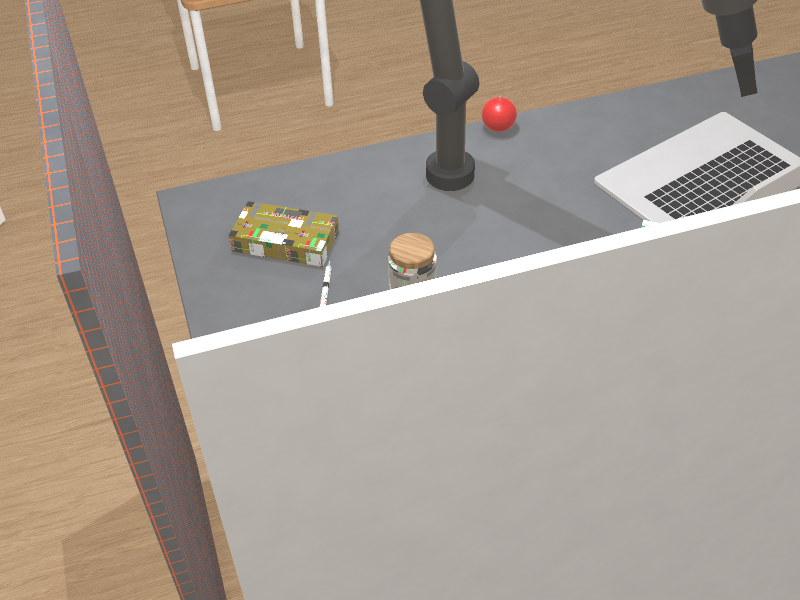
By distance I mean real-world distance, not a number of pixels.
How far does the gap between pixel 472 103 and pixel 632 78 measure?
562mm

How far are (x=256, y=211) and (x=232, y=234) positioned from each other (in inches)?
2.57

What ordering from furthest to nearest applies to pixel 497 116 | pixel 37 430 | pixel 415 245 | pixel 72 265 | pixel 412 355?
pixel 37 430 > pixel 497 116 > pixel 415 245 > pixel 412 355 > pixel 72 265

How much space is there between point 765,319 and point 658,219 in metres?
0.500

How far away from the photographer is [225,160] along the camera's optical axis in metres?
3.140

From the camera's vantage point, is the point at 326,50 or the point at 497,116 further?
the point at 326,50

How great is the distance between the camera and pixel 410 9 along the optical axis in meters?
3.748

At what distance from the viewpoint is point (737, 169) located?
1749mm

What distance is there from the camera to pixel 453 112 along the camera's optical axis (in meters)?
1.623

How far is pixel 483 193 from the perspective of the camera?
5.715ft

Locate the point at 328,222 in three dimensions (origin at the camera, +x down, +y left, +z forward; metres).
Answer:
(-0.127, 0.117, 1.645)

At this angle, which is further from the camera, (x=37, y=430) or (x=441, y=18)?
(x=37, y=430)

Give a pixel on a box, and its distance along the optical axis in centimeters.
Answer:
[284, 233], 162.9 centimeters

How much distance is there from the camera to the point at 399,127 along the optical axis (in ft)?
10.618

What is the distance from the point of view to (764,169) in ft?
5.730

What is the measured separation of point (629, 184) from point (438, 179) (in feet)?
1.083

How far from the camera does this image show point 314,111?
10.861ft

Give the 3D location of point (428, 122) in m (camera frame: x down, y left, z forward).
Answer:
(-0.576, -0.093, 3.251)
